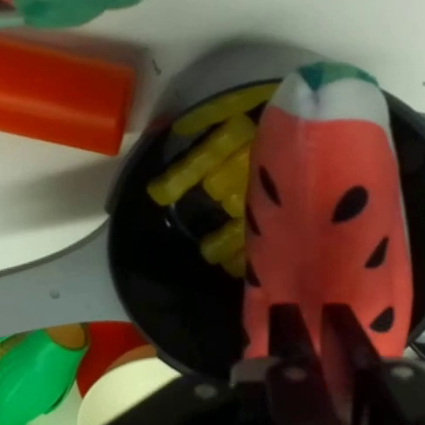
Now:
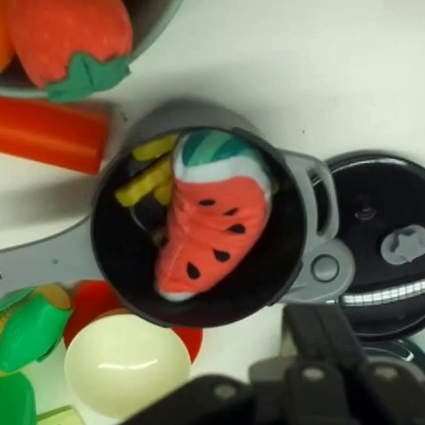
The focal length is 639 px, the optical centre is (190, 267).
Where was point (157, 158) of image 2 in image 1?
[205, 133]
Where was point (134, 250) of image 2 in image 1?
[175, 270]
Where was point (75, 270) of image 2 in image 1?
[84, 306]
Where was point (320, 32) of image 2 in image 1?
out of view
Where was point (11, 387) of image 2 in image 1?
out of view
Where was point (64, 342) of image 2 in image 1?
[79, 390]
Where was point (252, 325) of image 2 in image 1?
hidden
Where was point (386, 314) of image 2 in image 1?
out of view
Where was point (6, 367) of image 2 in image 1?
out of view
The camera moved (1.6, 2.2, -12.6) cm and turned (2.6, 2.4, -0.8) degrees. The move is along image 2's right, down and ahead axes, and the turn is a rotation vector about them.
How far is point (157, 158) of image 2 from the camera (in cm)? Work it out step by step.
Match in image 1: (205, 133)
Lens distortion: small
Corrected for the turn = (205, 133) rotated by (-2.6, -2.4, 0.8) degrees = (180, 163)
Shift in x = 180 - 157 = 23 px
Pixels from centre = 180 - 190 = -10 px
Depth = (focal length · move right - pixels from centre · move ahead) / shift = (639 · 1.6 - (-10) · (-12.6)) / 23 = (1022.4 - 126) / 23 = 896.4 / 23 = 39.0 cm
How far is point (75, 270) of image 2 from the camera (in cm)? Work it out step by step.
Match in image 1: (84, 306)
Lens distortion: small
Corrected for the turn = (84, 306) rotated by (-2.6, -2.4, 0.8) degrees = (55, 334)
Shift in y = 334 - 270 = 64 px
Pixels from centre = 334 - 267 = 67 px
Depth = (focal length · move down - pixels from centre · move ahead) / shift = (639 · 2.2 - 67 · (-12.6)) / 64 = (1405.8 - (-844.2)) / 64 = 2250 / 64 = 35.2 cm
